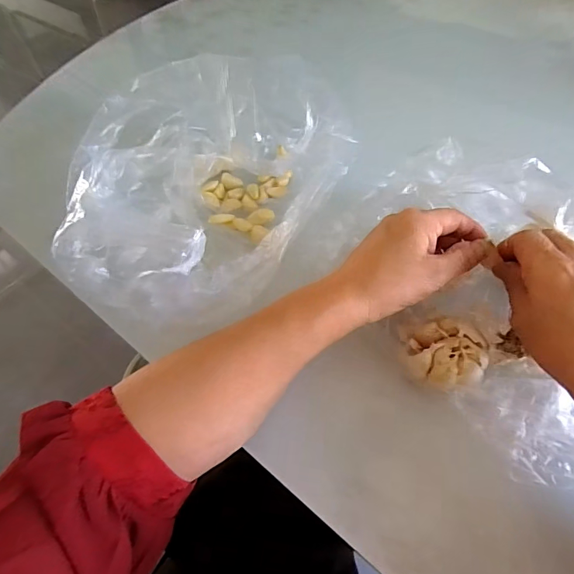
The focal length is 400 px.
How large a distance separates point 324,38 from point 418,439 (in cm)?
60.8

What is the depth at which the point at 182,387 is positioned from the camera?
251 mm

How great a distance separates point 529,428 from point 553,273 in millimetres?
104

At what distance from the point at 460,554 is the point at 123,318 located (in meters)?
0.288

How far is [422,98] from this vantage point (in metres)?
0.646

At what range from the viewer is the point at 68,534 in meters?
0.206

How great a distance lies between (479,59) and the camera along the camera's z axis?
0.623 meters

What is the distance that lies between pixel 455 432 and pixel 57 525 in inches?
9.87

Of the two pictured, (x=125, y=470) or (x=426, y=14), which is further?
(x=426, y=14)

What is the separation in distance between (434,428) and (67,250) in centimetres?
30.0

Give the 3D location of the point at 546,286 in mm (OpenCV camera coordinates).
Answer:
(154, 0, 235)

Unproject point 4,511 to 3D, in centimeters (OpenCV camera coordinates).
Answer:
(-14.6, 11.6, 20.6)

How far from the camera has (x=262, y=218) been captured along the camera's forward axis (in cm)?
38.8

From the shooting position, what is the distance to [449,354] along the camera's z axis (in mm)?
271

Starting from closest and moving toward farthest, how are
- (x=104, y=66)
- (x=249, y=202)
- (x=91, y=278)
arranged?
(x=91, y=278)
(x=249, y=202)
(x=104, y=66)

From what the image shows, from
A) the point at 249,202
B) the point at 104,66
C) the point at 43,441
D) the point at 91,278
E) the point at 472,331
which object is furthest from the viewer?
the point at 104,66

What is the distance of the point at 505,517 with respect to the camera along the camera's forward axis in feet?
0.824

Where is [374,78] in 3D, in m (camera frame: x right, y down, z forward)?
(0.142, -0.336, 0.640)

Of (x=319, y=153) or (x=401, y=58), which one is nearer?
(x=319, y=153)

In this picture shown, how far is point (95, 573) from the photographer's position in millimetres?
208

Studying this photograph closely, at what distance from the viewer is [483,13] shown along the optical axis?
63.0 centimetres

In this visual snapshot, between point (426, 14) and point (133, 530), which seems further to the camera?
point (426, 14)

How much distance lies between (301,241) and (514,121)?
511mm
